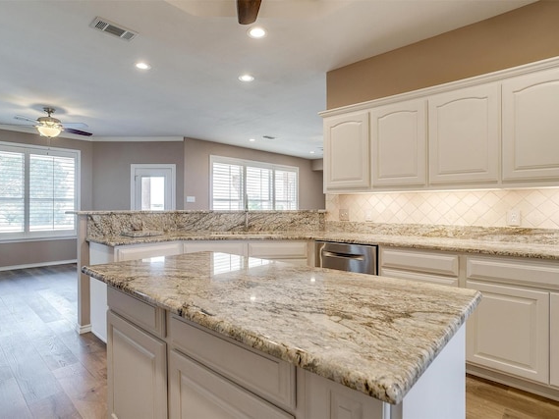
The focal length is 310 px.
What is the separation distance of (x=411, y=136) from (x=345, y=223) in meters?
1.16

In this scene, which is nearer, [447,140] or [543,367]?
[543,367]

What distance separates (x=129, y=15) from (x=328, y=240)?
2.47 metres

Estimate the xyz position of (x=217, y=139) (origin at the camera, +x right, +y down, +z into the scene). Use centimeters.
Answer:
(-139, -156, 685)

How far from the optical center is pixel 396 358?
0.62 meters

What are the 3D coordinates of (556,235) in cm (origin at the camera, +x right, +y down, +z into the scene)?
(203, 19, 228)

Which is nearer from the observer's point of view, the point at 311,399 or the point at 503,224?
the point at 311,399

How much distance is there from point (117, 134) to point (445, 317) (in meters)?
7.00

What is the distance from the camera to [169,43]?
2.78 meters

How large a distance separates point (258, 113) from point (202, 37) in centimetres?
223

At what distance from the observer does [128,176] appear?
661 cm

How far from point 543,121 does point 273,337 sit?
8.13ft

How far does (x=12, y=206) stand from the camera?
18.6 ft

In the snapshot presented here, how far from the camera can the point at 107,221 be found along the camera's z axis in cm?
312

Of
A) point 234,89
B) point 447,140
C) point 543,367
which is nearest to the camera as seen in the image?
point 543,367

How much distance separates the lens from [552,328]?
6.13ft

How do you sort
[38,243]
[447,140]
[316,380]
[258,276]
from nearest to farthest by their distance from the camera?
[316,380]
[258,276]
[447,140]
[38,243]

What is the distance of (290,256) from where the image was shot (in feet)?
10.2

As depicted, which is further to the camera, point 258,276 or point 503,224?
point 503,224

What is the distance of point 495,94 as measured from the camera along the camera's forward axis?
7.55 ft

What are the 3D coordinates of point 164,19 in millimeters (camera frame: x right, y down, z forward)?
(-905, -1497, 2408)

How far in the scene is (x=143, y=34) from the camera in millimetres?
2624

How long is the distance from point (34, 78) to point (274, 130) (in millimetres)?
3731
